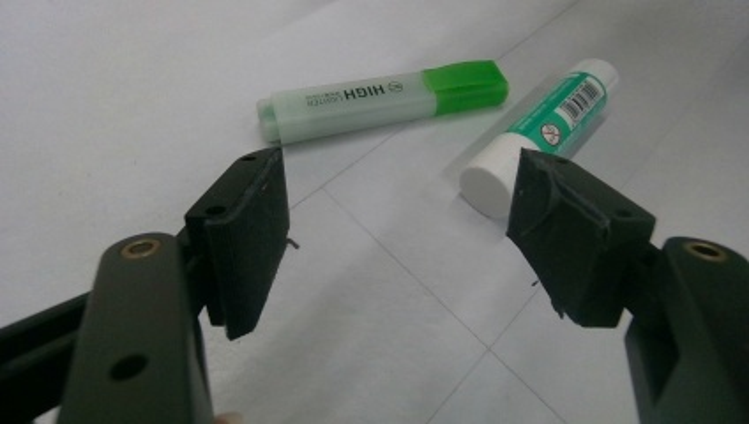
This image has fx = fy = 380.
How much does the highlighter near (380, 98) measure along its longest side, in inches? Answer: Around 4.7 in.
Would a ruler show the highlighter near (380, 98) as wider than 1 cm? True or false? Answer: True.
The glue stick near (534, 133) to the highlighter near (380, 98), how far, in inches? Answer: Around 2.7 in.
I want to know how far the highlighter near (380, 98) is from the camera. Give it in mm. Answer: Around 176 mm.
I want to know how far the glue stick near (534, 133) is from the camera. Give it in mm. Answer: Around 155 mm.
